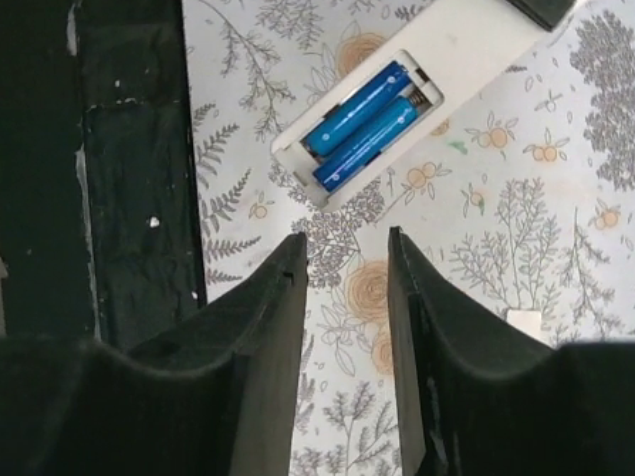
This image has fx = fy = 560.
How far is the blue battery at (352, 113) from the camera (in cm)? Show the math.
Actual span: about 4.3 cm
Endpoints: (312, 149), (404, 69)
Span in the image = sqrt((404 - 312)^2 + (149 - 69)^2) = 122 px
Depth = focal length * actual span / span in the image = 560 * 4.3 / 122 = 19.7 cm
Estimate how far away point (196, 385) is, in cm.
4.5
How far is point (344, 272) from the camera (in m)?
0.359
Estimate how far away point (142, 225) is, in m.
0.351
